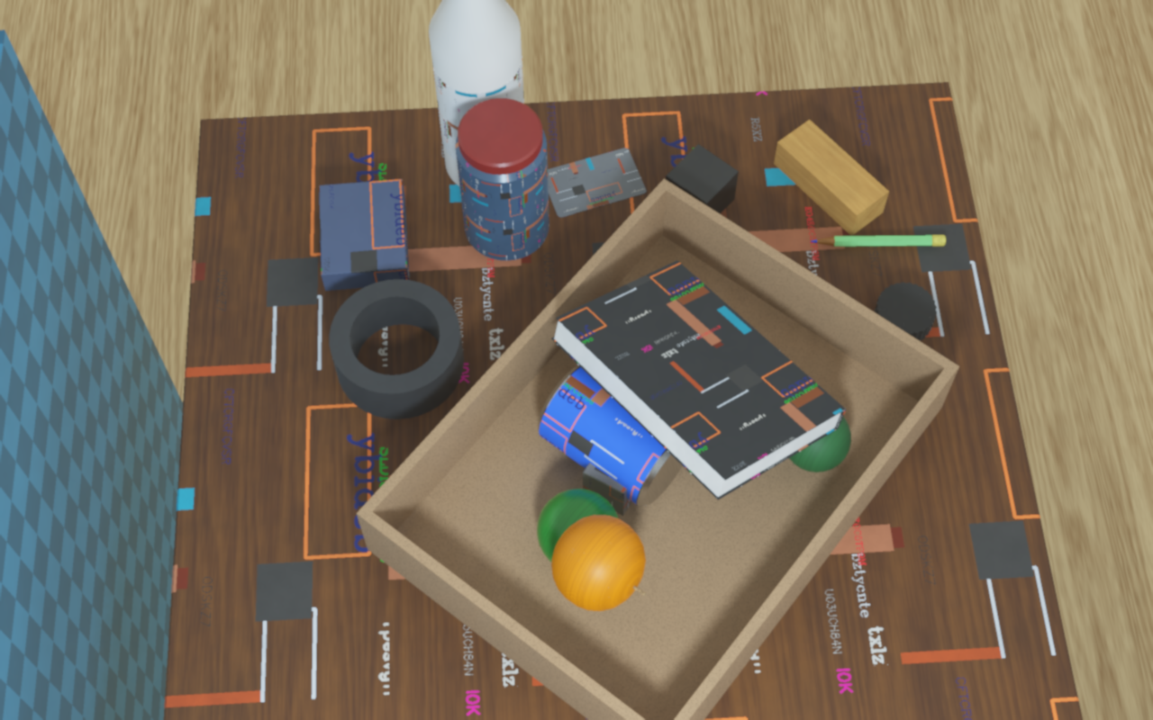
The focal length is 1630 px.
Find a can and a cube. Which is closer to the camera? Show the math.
Can: pixel (605, 437), depth ≈ 130.6 cm
Cube: pixel (705, 178), depth ≈ 145.5 cm
Comparison: 130.6 < 145.5
Closer: can
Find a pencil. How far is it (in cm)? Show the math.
Position in the image: (883, 240)
Endpoints: (811, 241), (945, 240)
Size in the image = √((945 - 811)² + (241 - 240)²) = 134 px
Actual size ≈ 12.0 cm
Depth = focal length · actual size / size in the image = 1630 · 12.0 / 134 = 146.0 cm
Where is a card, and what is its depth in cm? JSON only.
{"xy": [594, 183], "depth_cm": 150.8}
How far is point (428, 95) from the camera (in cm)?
252.1
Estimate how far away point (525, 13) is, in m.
2.598
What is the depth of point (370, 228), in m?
1.452
